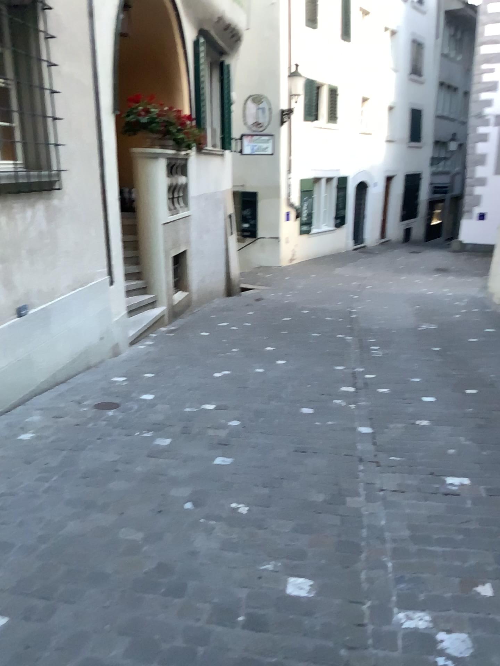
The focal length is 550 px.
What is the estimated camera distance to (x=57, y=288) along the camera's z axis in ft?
14.1

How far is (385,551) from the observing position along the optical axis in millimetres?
2285

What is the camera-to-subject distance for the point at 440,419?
3.97 metres

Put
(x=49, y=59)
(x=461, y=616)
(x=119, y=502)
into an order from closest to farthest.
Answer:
(x=461, y=616) < (x=119, y=502) < (x=49, y=59)

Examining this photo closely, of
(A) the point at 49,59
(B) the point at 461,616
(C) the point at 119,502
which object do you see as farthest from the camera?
(A) the point at 49,59

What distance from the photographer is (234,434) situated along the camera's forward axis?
3.58 m

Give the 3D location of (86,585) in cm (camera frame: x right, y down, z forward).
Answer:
(-58, 93, 197)

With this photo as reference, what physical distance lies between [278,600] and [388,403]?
2.63 metres

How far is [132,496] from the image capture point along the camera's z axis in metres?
2.65

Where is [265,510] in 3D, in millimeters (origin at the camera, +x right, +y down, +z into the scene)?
(79, 873, 2600)

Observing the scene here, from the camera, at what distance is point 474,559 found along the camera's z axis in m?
2.22

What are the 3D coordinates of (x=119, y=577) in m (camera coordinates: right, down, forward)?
(-0.47, 0.93, 2.02)

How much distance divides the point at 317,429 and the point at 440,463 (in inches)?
33.7

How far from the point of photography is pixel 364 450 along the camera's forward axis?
11.2 ft

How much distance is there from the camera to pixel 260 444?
3426 mm

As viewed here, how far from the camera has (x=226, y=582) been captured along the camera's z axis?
6.64ft

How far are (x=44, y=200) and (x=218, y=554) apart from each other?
9.75 feet

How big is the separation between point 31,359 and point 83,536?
6.55 feet

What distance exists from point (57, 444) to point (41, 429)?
0.31 m

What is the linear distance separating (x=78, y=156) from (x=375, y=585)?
4.14m

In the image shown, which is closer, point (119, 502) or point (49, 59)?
point (119, 502)

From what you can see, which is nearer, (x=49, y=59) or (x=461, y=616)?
(x=461, y=616)
